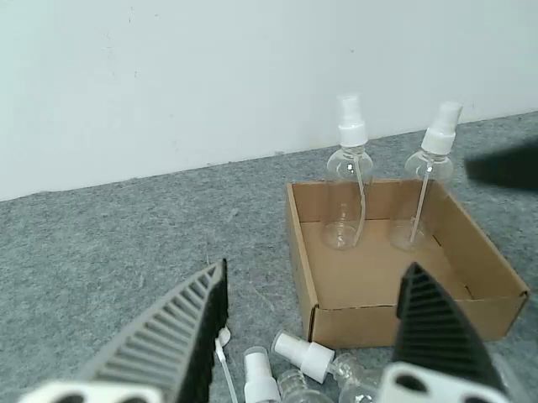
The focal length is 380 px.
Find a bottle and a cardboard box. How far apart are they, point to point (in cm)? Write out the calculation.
Bottle: at (429, 170), depth ≈ 34.0 cm
Cardboard box: at (348, 289), depth ≈ 33.5 cm
Difference in the image plane ≈ 12.8 cm
Depth difference = 34.0 − 33.5 = 0.5 cm
Straight-line distance = √(difference in the image plane² + depth difference²) = √(12.8² + 0.5²) = 12.8 cm
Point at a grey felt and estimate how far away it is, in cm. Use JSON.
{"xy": [90, 255], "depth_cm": 37.1}
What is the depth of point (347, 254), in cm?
37.0
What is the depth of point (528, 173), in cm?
13.2
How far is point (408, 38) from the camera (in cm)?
50.6
